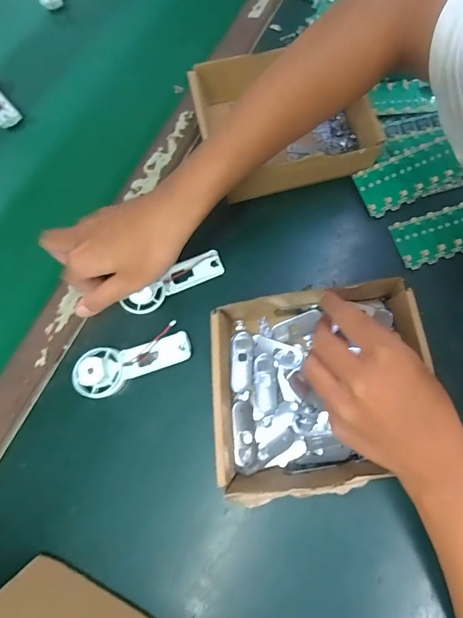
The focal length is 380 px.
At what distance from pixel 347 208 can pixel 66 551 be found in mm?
368

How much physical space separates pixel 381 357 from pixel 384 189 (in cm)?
20.8

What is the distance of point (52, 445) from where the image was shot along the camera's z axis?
0.372m

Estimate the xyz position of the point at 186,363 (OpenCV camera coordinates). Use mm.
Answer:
(-32, 40, 364)

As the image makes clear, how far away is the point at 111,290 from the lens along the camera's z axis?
33.4cm

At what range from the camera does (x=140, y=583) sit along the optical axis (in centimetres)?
34.0

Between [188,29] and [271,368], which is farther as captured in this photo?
[188,29]

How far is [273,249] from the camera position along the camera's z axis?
37.4 cm

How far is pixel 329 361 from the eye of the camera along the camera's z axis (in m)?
0.258

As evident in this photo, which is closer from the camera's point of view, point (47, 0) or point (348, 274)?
point (348, 274)

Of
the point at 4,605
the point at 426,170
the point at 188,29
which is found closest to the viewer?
the point at 4,605

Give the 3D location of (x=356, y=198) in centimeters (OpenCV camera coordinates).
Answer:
(13.2, -11.9, 36.3)

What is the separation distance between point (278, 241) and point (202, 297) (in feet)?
0.302

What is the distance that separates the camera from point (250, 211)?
1.248ft

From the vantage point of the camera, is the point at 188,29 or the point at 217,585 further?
the point at 188,29

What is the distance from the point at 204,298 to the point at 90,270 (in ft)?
0.327

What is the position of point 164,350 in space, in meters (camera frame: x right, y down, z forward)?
(-0.052, 0.028, 0.366)

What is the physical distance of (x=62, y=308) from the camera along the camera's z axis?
1.310ft

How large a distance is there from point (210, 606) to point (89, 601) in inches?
3.34

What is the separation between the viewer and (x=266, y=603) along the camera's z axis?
32.5cm

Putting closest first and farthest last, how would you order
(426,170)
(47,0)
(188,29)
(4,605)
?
1. (4,605)
2. (426,170)
3. (47,0)
4. (188,29)

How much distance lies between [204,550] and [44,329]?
0.769 feet

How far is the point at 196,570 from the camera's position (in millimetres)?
335
